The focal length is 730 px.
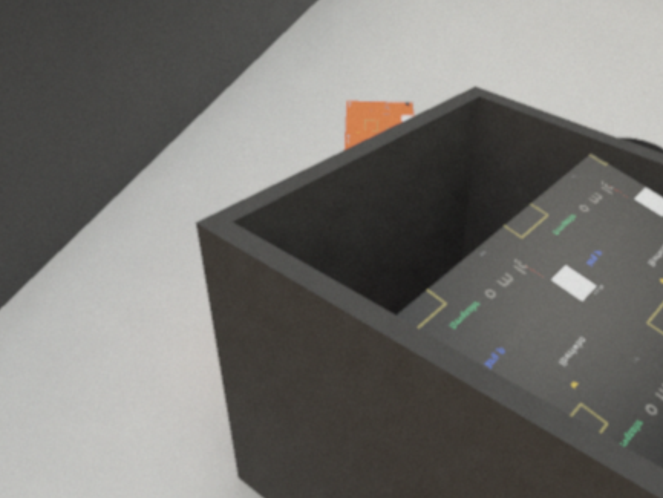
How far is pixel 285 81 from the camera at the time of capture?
1.116 metres

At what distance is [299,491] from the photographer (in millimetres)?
472

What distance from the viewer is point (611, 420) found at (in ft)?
1.090

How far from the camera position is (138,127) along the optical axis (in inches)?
34.67

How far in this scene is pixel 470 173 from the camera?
0.580 metres

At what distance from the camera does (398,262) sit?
1.815 ft
